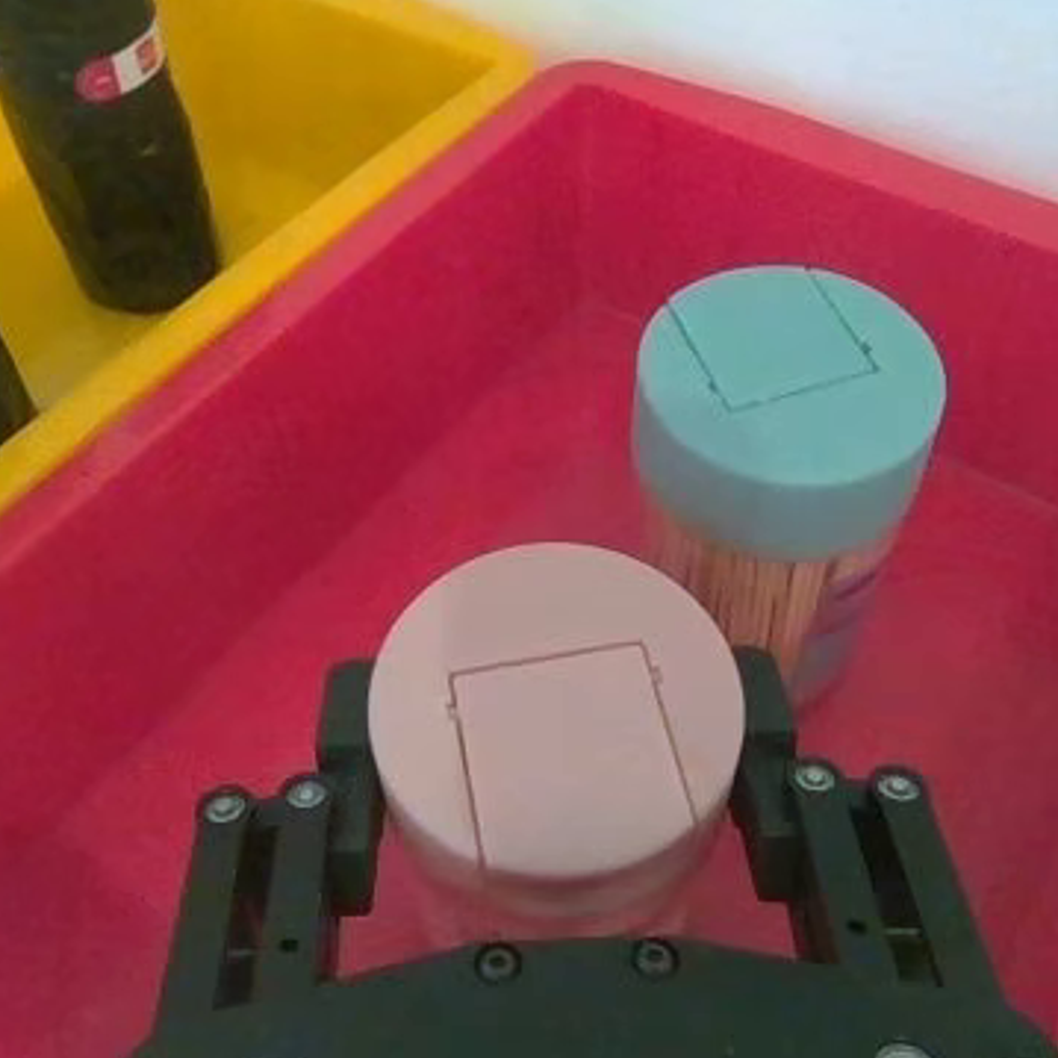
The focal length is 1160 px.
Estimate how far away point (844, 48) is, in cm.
24.8
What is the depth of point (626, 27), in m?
0.278
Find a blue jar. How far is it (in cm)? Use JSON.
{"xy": [788, 431], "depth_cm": 17.9}
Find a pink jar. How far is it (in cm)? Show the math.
Location: (546, 738)
Edge pixels: (371, 752), (742, 702)
Size in pixels = sqrt((742 - 371)^2 + (752 - 702)^2) = 374 px
Actual size: about 4.6 cm
Depth = focal length * actual size / size in pixels = 1160 * 4.6 / 374 = 14.3 cm
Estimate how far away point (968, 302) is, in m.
0.237
